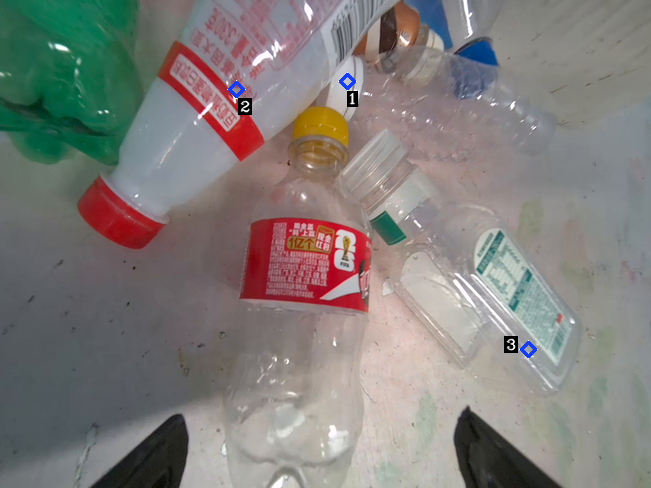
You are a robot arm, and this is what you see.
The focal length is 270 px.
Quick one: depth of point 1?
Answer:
roughly 15.6 cm
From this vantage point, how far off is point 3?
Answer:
roughly 14.3 cm
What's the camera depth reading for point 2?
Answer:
roughly 10.7 cm
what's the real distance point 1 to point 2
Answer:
roughly 7.3 cm
